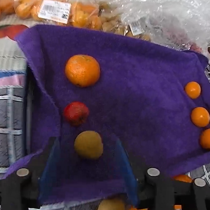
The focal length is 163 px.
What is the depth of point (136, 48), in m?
0.26
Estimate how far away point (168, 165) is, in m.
0.17
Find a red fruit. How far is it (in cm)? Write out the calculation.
Location: (76, 113)
Edge pixels: (67, 121), (84, 104)
Apparent span = √((84 − 67)² + (121 − 104)²) = 24 px
Real span ≈ 2.4 cm
Depth = focal length × real span ÷ apparent span = 163 × 2.4 ÷ 24 = 16.3 cm
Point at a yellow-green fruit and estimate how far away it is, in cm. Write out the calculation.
Location: (88, 144)
Edge pixels: (73, 145), (103, 145)
Apparent span = 103 − 73 = 30 px
Real span ≈ 2.7 cm
Depth = focal length × real span ÷ apparent span = 163 × 2.7 ÷ 30 = 14.7 cm
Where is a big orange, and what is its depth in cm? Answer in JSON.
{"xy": [82, 70], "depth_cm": 18.0}
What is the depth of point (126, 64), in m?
0.25
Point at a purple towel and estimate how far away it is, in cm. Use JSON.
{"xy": [138, 75], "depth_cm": 24.5}
